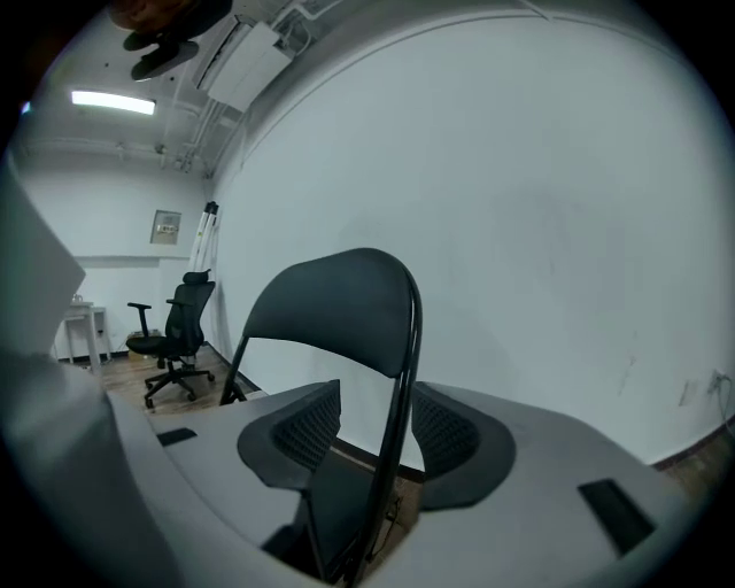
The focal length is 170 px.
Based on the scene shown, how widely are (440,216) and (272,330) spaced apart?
1.537 ft

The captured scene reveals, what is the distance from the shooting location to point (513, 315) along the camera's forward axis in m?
0.315

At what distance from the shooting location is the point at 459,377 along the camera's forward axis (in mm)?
374

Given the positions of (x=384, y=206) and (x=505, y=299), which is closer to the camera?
(x=505, y=299)

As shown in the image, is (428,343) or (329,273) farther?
(428,343)

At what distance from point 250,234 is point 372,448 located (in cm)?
139.1

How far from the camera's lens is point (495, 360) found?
331 mm

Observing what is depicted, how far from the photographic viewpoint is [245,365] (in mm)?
1149

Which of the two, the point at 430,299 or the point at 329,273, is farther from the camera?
the point at 430,299

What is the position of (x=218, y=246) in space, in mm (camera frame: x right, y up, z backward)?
(-1784, 571, -1620)

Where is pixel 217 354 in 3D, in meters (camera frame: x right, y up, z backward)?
(-2.067, -0.809, -1.830)

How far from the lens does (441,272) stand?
15.92 inches

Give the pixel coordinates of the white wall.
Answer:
[552,207]

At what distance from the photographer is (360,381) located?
0.535m

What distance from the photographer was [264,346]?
913 millimetres

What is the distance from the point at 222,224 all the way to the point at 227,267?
71.8cm

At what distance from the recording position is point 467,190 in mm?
361

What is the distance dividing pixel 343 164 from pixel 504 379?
85.5cm
